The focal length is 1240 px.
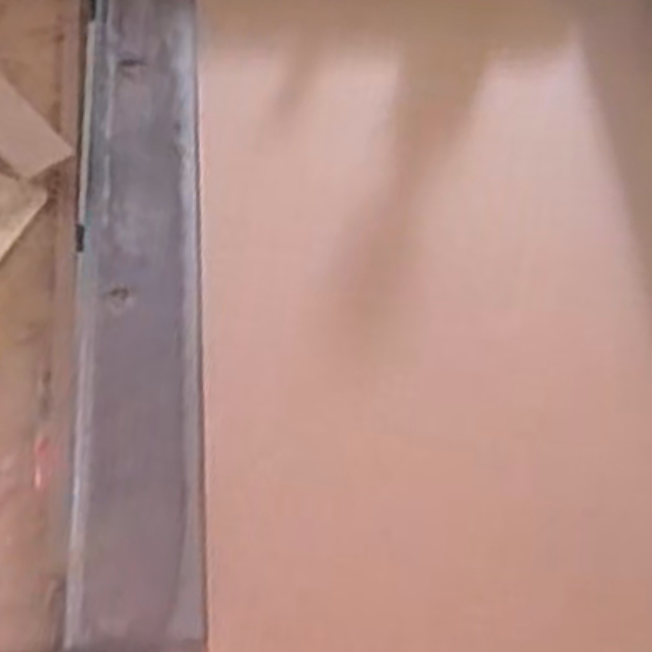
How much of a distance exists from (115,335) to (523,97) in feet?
1.011

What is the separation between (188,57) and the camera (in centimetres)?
81.4

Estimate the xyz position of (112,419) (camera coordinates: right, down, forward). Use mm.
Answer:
(-115, 51, 666)

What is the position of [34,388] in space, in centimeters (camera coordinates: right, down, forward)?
(-16.9, 3.6, 71.6)

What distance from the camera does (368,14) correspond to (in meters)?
0.844

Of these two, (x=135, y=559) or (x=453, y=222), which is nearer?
(x=135, y=559)

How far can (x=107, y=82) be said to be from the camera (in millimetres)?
814

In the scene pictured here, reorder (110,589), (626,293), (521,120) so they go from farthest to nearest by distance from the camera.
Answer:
(521,120), (626,293), (110,589)

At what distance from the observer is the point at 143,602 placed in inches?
24.38

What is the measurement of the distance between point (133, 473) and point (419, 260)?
220mm

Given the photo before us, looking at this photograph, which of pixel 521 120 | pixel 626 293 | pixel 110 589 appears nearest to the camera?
pixel 110 589

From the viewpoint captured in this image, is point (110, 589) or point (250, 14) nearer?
point (110, 589)

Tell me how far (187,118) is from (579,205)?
0.253 metres

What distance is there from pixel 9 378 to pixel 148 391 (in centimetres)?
9.6

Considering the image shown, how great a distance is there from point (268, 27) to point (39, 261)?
0.225 m

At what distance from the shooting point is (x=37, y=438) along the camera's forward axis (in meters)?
0.695

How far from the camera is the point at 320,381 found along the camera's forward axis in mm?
705

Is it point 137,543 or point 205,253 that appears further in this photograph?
point 205,253

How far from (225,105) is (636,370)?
30.8cm

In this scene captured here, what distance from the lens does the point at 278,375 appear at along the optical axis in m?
0.702

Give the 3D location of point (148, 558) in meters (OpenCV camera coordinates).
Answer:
(-0.090, 0.117, 0.627)

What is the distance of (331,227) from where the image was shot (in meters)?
0.755

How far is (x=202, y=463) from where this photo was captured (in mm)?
659
